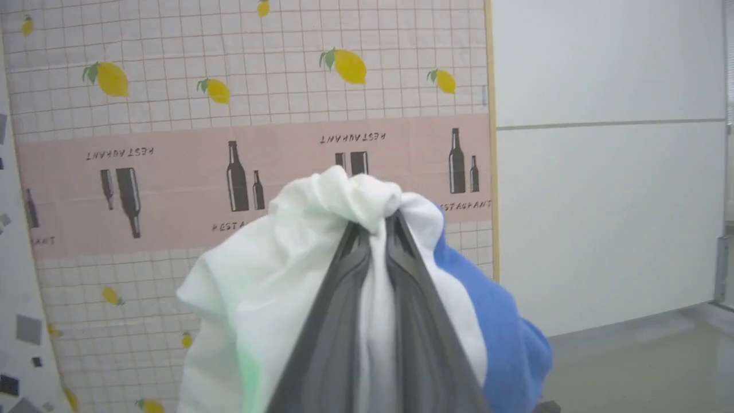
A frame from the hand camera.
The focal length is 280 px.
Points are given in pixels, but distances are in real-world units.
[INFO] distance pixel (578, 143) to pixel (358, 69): 833 mm
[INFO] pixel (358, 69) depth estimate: 757 mm
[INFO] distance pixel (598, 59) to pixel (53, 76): 1573 mm
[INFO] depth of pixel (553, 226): 1024 mm
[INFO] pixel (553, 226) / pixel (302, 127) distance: 946 mm
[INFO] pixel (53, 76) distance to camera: 671 mm
